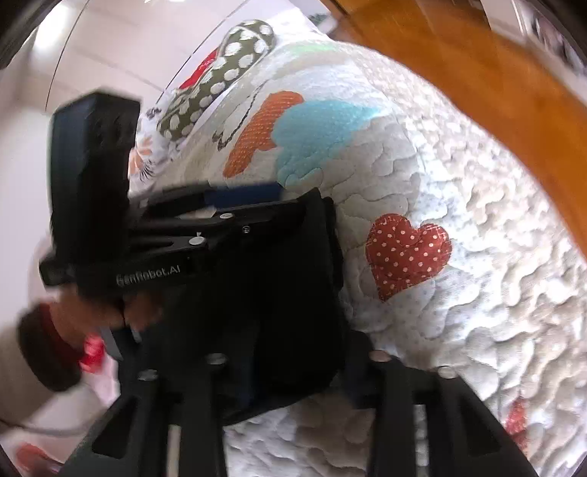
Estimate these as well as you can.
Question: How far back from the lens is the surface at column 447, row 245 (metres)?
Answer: 0.094 metres

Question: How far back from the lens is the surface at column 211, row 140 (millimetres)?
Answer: 359 millimetres

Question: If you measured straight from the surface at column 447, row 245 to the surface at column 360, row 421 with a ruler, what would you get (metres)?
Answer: 0.092 metres

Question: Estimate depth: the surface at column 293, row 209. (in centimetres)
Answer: 14.2 centimetres

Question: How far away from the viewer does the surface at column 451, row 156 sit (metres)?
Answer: 0.113 metres

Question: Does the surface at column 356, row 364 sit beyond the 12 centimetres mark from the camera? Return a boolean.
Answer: false

